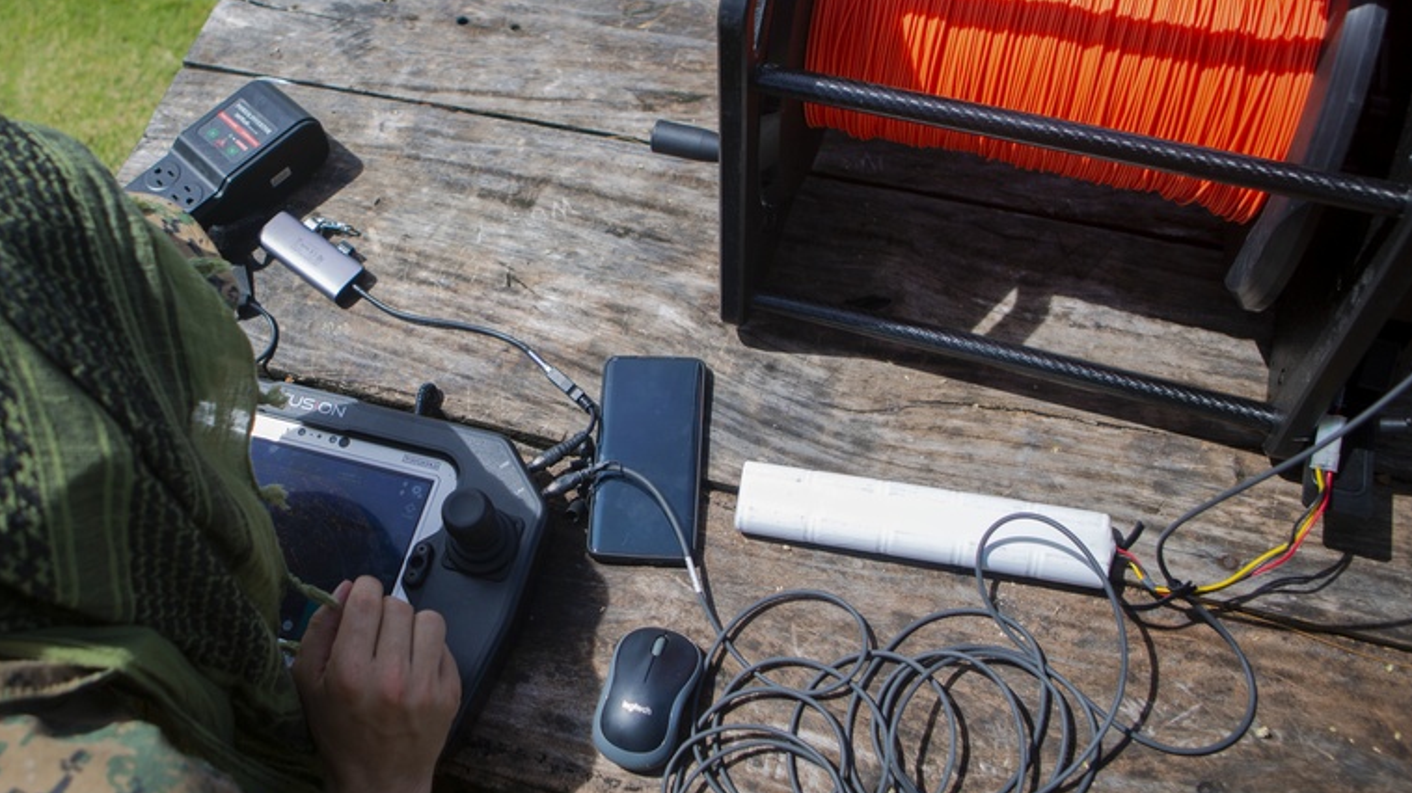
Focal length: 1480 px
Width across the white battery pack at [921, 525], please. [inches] About 1.8 in
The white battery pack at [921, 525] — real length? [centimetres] About 23.8 cm
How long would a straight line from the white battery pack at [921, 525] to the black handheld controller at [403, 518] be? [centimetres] About 33.2 cm
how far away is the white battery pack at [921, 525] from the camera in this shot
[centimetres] About 92.9 cm
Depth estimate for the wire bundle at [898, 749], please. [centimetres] About 87.0 cm
